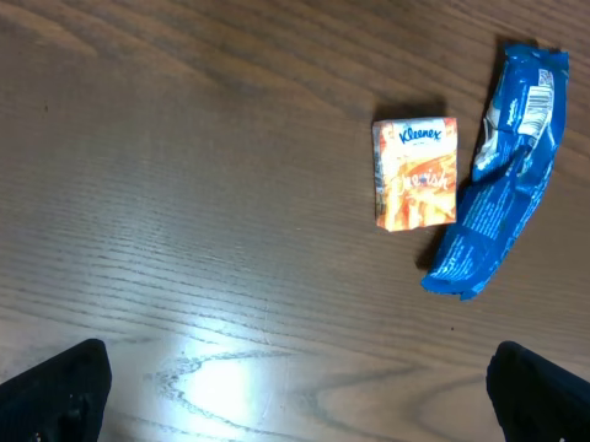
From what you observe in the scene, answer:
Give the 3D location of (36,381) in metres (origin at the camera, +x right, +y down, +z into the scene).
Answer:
(-0.047, 0.029, 0.072)

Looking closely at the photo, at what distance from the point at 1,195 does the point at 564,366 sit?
478mm

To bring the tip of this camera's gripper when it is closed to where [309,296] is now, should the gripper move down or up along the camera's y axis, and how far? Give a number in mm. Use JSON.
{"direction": "down", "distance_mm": 23}

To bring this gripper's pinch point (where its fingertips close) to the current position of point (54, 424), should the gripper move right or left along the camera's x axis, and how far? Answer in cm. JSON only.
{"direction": "left", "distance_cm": 4.7}

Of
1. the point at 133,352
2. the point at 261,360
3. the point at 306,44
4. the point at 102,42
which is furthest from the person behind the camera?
the point at 261,360

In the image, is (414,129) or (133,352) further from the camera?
(133,352)

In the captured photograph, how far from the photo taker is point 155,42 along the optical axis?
0.244 m

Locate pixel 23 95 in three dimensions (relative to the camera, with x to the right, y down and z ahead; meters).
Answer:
(-0.162, -0.075, 0.236)

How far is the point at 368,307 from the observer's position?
31.5 cm

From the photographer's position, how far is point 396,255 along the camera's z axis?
12.17 inches

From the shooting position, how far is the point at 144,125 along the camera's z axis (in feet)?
0.831

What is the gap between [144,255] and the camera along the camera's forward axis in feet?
0.890

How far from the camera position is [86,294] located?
269 mm

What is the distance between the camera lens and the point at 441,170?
10.59 inches

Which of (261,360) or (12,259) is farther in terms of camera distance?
(261,360)

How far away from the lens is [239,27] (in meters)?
0.252

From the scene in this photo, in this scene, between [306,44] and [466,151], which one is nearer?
[306,44]

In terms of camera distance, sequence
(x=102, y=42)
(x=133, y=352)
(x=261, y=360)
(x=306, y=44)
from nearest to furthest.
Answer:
(x=102, y=42) → (x=306, y=44) → (x=133, y=352) → (x=261, y=360)

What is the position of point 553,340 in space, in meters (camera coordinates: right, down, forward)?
(0.237, 0.110, 0.360)

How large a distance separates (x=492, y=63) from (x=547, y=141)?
6.9cm

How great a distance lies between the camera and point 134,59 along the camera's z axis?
9.61 inches

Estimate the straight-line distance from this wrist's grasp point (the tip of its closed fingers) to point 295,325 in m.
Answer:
0.215

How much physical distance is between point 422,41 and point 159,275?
0.803 ft

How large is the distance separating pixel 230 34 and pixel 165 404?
26.7 cm

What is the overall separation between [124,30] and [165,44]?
2.4cm

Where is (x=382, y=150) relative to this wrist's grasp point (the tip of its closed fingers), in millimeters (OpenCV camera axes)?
(58, -80, 165)

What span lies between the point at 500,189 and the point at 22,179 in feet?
1.043
